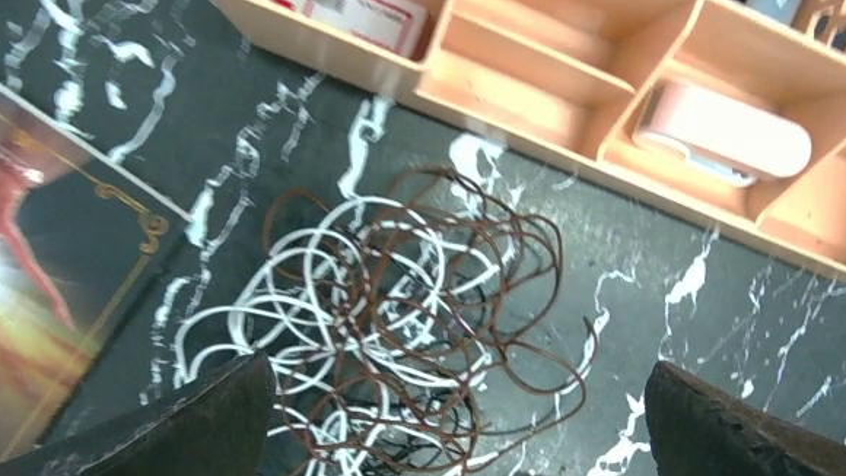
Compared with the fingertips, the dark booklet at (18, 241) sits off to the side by 0.193m to the left.
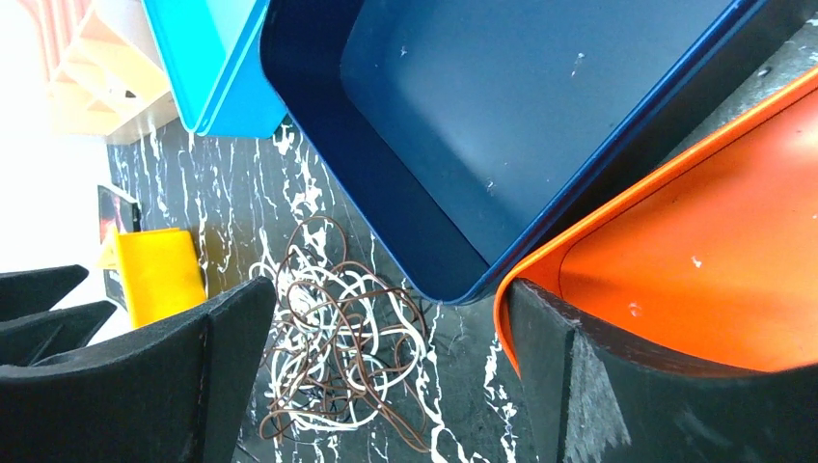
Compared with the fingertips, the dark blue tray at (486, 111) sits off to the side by 0.046m to the right.
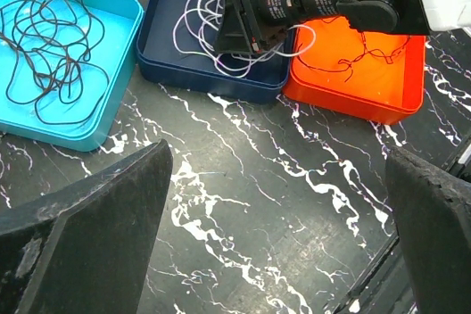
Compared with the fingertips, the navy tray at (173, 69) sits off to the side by 0.123m to the left.
